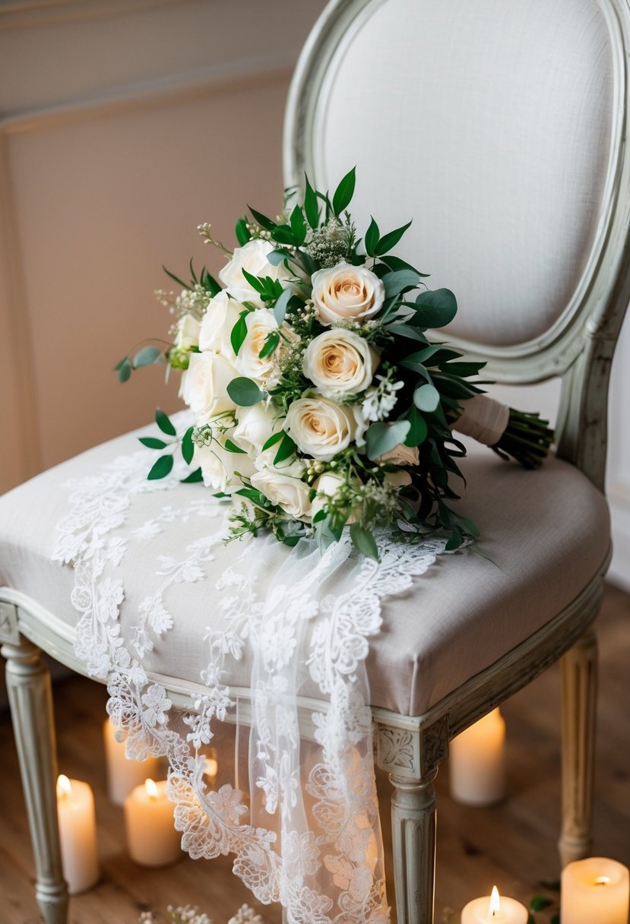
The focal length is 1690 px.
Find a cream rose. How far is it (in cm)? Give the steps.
Pixel: (346, 293)
Edges: (312, 295), (384, 291)
Apparent size = sqrt((384 - 312)^2 + (295 - 291)^2) = 72 px
True size: about 6.3 cm
Distance = focal length * true size / apparent size = 1690 * 6.3 / 72 = 147.9 cm
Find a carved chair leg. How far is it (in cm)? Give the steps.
Pixel: (577, 748)
Edges: (570, 862), (585, 633)
Apparent size = sqrt((585 - 570)^2 + (862 - 633)^2) = 229 px
True size: about 25.2 cm
Distance = focal length * true size / apparent size = 1690 * 25.2 / 229 = 186.0 cm
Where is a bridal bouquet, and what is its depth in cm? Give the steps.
Pixel: (326, 384)
Edges: (201, 228), (474, 535)
Apparent size = sqrt((474 - 201)^2 + (535 - 228)^2) = 411 px
True size: about 36.7 cm
Distance = focal length * true size / apparent size = 1690 * 36.7 / 411 = 150.9 cm
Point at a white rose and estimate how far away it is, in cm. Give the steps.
Pixel: (340, 362)
Edges: (304, 358), (377, 366)
Apparent size = sqrt((377 - 304)^2 + (366 - 358)^2) = 73 px
True size: about 6.3 cm
Distance = focal length * true size / apparent size = 1690 * 6.3 / 73 = 145.8 cm
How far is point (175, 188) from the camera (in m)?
2.187
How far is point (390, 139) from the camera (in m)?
1.819
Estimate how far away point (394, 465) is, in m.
1.490
